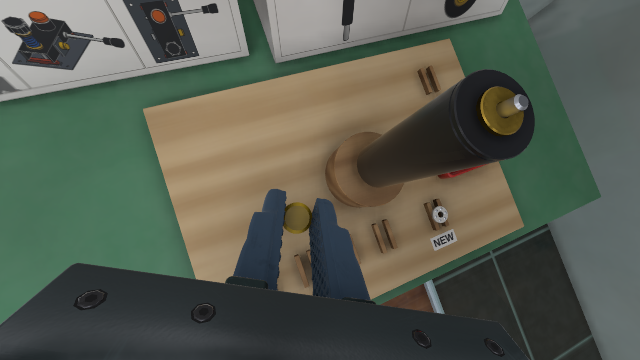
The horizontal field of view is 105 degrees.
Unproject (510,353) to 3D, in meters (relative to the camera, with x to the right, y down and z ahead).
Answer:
(0.048, 0.044, 0.064)

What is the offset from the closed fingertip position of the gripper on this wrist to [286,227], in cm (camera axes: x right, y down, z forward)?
(-0.6, 1.0, -0.9)

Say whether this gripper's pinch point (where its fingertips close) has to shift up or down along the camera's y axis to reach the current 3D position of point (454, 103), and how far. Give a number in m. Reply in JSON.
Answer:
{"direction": "up", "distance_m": 0.056}

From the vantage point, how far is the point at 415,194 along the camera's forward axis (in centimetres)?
35.8

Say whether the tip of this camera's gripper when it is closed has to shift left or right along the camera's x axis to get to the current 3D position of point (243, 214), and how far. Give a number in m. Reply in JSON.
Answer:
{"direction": "left", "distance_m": 0.081}

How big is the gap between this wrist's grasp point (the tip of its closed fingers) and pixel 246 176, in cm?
18.4

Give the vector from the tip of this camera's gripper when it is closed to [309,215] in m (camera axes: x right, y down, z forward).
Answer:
(0.007, 0.003, -0.007)

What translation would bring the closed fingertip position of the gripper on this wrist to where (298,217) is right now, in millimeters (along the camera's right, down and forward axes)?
(1, 4, -8)

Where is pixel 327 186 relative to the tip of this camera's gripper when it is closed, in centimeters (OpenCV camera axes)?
(2.3, -0.8, 18.3)

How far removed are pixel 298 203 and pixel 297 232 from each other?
0.054 feet

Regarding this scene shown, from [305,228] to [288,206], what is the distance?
1.6cm

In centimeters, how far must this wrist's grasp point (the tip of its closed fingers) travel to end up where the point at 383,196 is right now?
16.8

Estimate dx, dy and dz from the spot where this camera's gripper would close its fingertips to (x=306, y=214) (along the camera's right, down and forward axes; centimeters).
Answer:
(0.6, 0.3, -0.7)

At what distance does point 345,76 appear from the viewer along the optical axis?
361 mm

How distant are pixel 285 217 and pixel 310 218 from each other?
1.4 cm

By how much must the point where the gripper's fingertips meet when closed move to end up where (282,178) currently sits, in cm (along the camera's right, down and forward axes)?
(-3.5, -1.9, 17.3)

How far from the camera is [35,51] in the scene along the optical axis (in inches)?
10.46

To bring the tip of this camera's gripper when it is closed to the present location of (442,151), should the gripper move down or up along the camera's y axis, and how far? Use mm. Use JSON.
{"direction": "up", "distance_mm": 34}

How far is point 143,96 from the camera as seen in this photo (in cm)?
32.2

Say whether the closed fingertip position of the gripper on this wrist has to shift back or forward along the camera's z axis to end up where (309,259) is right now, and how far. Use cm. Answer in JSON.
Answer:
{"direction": "forward", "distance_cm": 15.8}
